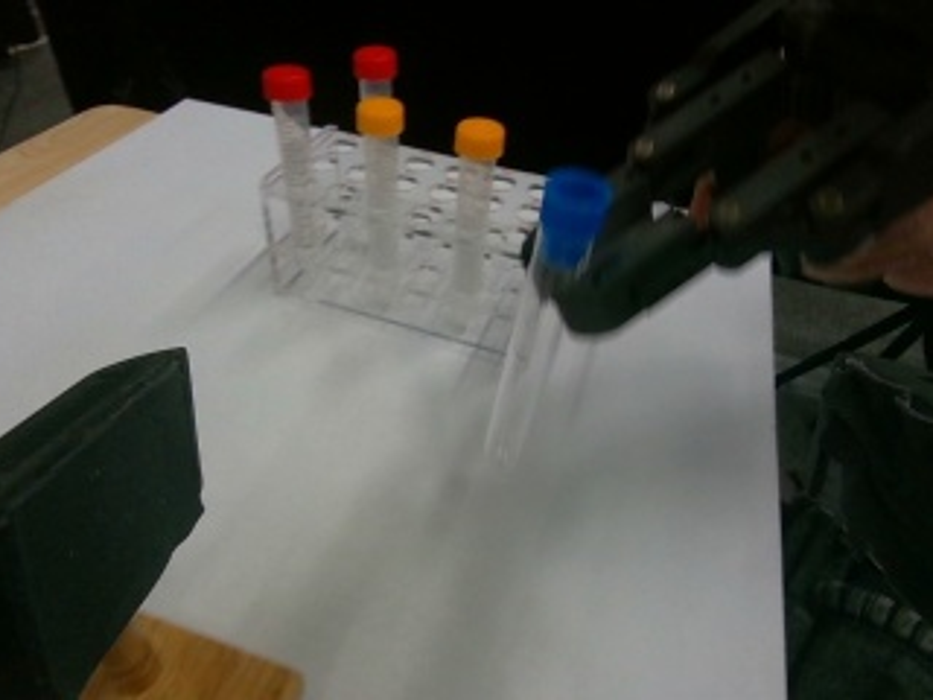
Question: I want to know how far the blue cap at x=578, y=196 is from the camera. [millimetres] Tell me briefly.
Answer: The range from the camera to the blue cap at x=578, y=196 is 154 millimetres.

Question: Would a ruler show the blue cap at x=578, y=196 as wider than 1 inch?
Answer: nope

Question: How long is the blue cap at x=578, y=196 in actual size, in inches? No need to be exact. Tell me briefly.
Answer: The span of the blue cap at x=578, y=196 along its longest direction is 1 inch.

